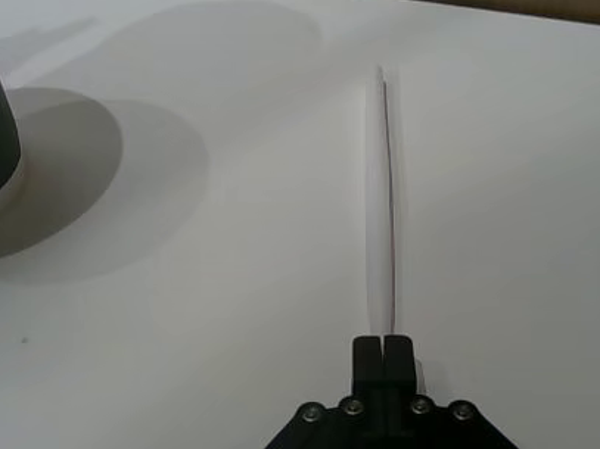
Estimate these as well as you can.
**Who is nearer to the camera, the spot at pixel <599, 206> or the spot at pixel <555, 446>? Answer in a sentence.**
Between the spot at pixel <599, 206> and the spot at pixel <555, 446>, the lens is nearest to the spot at pixel <555, 446>.

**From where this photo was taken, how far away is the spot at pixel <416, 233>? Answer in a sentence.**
The picture puts the spot at pixel <416, 233> at a depth of 21.2 cm.

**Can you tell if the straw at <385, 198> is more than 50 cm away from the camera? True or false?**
false

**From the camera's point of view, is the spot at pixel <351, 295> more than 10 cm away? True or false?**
true

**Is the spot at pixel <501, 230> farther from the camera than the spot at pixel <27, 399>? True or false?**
true

